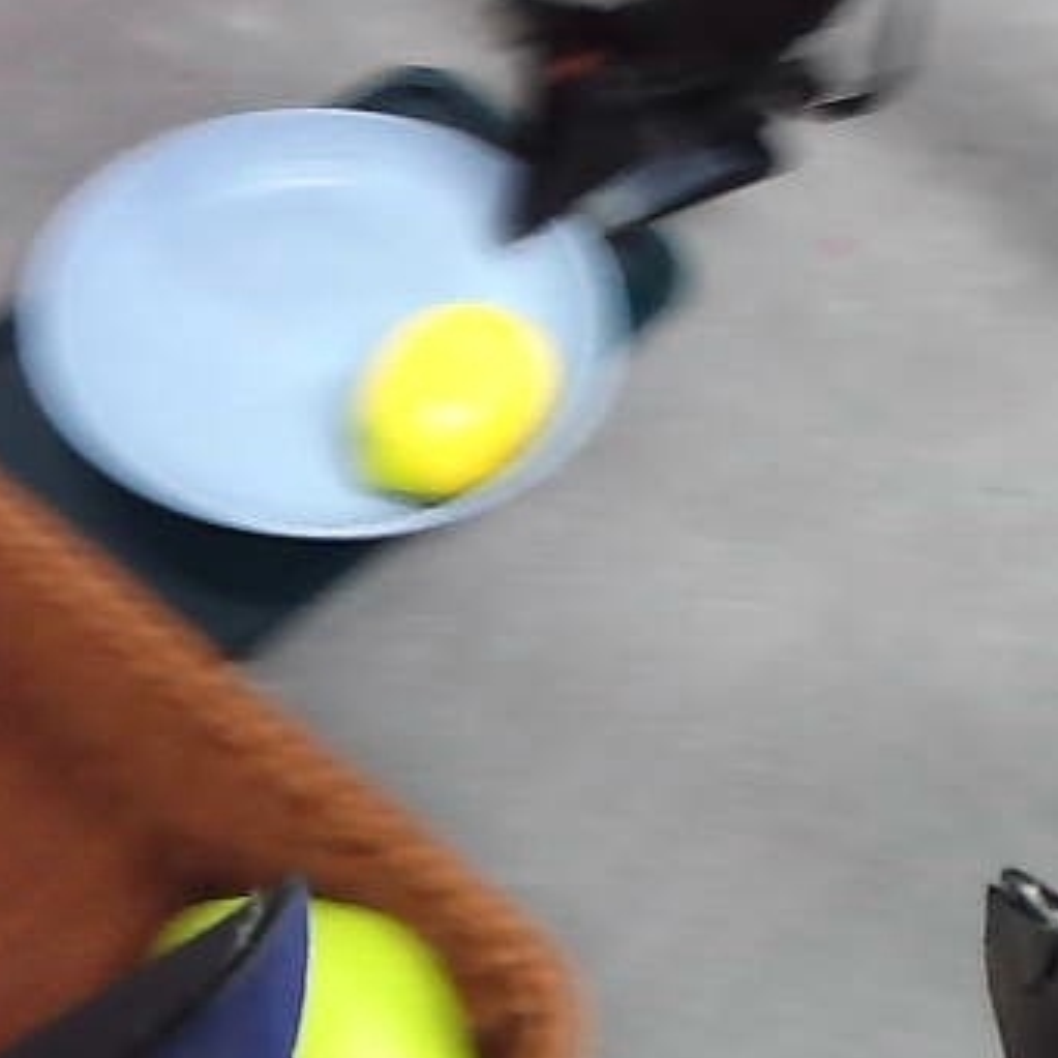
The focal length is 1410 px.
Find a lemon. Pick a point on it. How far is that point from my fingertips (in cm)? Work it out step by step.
Where the fingertips would meet: pixel (652, 922), depth ≈ 13.3 cm
Lemon: pixel (460, 386), depth ≈ 46.7 cm
Forward = object depth − fingertip depth = 46.7 − 13.3 = 33.4 cm
Right of the fingertips ≈ -6.4 cm
Down from the fingertips ≈ -11.1 cm
Distance = √(forward² + right² + down²) = √(33.4² + (-6.4)² + (-11.1)²) = 35.8 cm
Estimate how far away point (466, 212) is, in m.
0.57
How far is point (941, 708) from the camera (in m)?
0.50
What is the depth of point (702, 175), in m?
0.53
